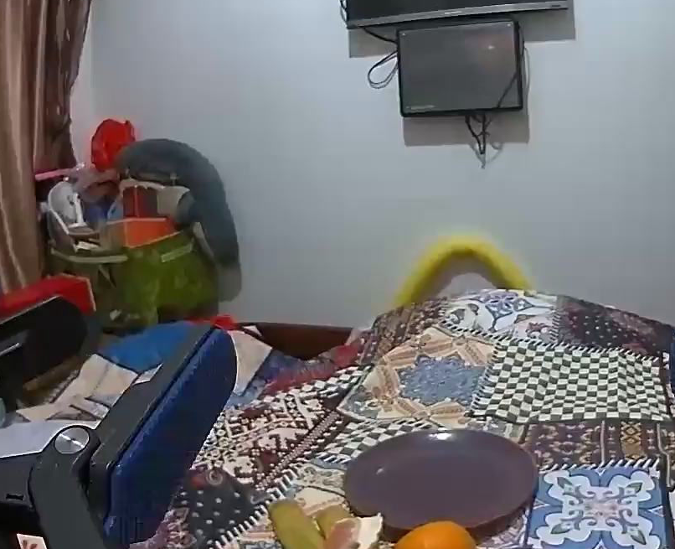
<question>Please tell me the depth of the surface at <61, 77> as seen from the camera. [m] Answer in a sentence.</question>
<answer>The surface at <61, 77> is at a depth of 1.94 metres.</answer>
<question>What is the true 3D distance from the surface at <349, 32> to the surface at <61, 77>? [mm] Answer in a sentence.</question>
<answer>Between the surface at <349, 32> and the surface at <61, 77>, the distance is 1320 millimetres.</answer>
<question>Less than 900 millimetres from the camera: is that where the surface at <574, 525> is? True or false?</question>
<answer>True.</answer>
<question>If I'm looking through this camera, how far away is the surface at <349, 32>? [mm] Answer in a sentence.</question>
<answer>The surface at <349, 32> appears at a camera distance of 1637 millimetres.</answer>
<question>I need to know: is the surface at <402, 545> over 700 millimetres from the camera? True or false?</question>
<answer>False.</answer>
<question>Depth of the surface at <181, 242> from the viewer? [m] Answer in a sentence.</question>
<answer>Measured from the camera, the surface at <181, 242> is 1.90 metres away.</answer>
